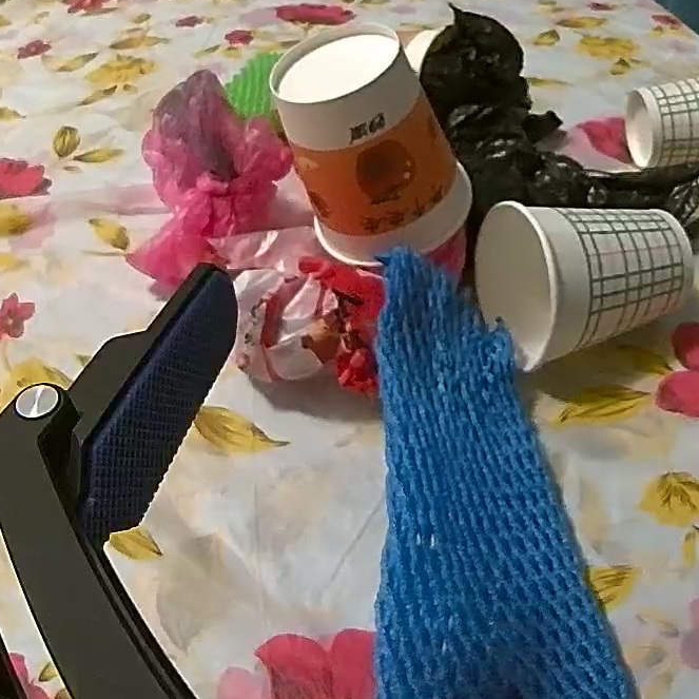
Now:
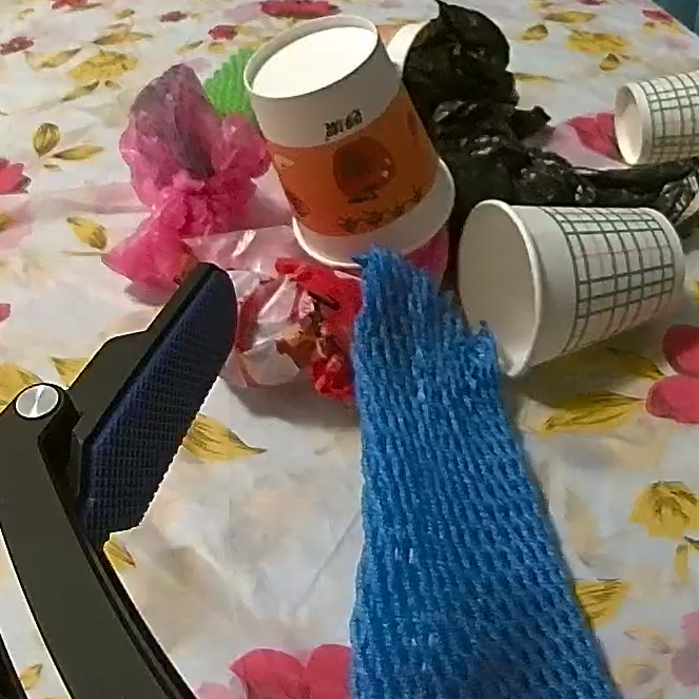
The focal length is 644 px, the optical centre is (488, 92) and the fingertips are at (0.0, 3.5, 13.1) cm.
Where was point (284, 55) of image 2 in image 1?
[308, 61]
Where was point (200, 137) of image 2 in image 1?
[223, 140]
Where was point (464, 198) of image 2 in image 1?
[481, 199]
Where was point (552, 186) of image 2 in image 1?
[565, 187]
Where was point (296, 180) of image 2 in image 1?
[320, 182]
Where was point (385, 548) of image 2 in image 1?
[408, 533]
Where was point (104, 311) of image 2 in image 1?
[126, 310]
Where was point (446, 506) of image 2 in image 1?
[466, 494]
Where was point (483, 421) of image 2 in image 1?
[500, 413]
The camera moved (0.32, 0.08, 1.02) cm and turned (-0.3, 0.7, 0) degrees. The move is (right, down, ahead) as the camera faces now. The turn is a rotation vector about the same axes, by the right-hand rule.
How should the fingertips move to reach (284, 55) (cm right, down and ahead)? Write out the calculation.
In image 1: (308, 61)
Lens distortion: too large to triangulate
Depth ≈ 23.8 cm
Right of the camera ≈ -7.9 cm
Down from the camera ≈ -1.4 cm
From the fingertips = (right, down, depth) − fingertips = (-7.9, -1.4, 23.8) − (0.0, 3.5, 13.1) = (-7.9, -4.9, 10.7) cm
Is that point where the fingertips would close? no
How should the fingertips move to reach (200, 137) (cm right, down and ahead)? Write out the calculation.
In image 1: (223, 140)
Lens distortion: too large to triangulate
Depth ≈ 28.0 cm
Right of the camera ≈ -13.5 cm
Down from the camera ≈ 2.1 cm
From the fingertips = (right, down, depth) − fingertips = (-13.5, 2.1, 28.0) − (0.0, 3.5, 13.1) = (-13.5, -1.4, 14.9) cm
Is that point where the fingertips would close? no
